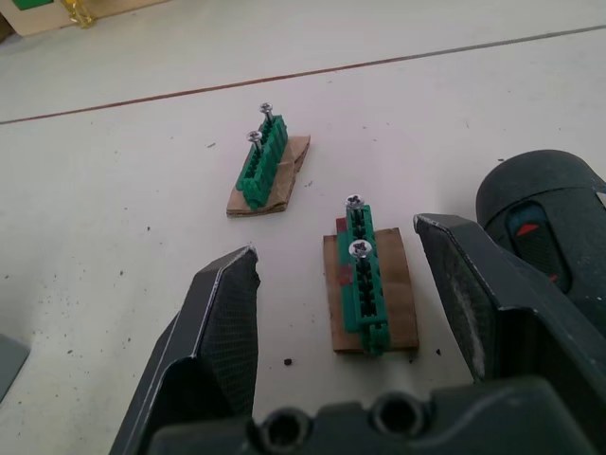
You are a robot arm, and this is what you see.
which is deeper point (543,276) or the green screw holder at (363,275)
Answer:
Between point (543,276) and the green screw holder at (363,275), the greater distance from the camera belongs to the green screw holder at (363,275).
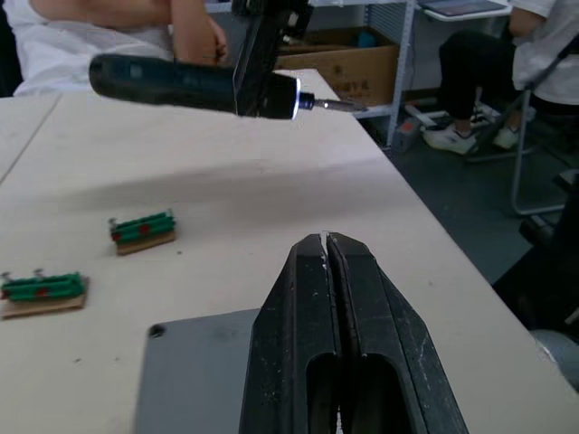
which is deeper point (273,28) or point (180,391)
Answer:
Between point (273,28) and point (180,391), the greater distance from the camera belongs to point (273,28).
